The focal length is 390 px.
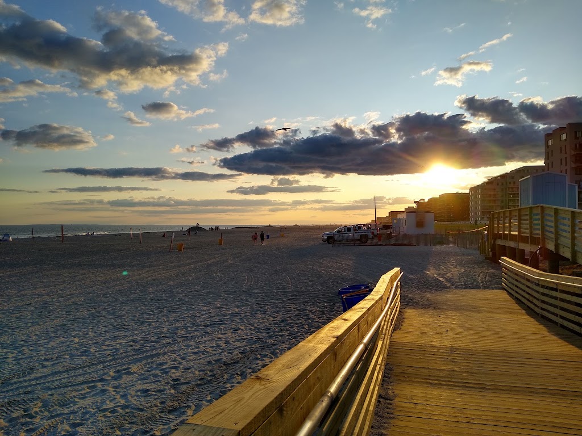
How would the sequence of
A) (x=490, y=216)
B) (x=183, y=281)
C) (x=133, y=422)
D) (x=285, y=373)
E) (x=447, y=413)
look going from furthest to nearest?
(x=490, y=216) > (x=183, y=281) > (x=133, y=422) > (x=447, y=413) > (x=285, y=373)

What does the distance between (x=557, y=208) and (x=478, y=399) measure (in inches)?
450

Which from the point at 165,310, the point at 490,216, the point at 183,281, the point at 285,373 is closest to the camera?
the point at 285,373

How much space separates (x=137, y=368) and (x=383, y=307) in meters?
4.29

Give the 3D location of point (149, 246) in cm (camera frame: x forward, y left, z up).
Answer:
(4100, 1492, -302)

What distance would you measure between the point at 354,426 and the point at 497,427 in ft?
4.96

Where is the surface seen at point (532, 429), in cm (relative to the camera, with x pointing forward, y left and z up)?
(364, -226, -198)

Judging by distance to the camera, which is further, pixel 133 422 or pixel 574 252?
pixel 574 252

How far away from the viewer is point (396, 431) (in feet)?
12.1

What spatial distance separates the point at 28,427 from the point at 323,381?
4.39m

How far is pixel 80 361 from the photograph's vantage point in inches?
278

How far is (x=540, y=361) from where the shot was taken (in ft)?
18.5

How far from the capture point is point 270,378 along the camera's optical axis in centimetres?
207

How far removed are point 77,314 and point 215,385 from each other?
6833 mm

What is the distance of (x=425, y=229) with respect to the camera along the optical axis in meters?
45.8

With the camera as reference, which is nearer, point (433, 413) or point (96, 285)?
point (433, 413)

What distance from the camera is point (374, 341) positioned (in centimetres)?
526

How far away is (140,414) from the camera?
512cm

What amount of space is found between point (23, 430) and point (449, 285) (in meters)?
13.3

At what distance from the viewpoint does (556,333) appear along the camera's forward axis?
7238 millimetres

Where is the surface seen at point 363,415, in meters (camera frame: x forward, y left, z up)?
(3.50, -0.65, -1.77)

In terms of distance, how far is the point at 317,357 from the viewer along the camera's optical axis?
8.20 ft

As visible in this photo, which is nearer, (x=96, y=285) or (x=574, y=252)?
(x=574, y=252)
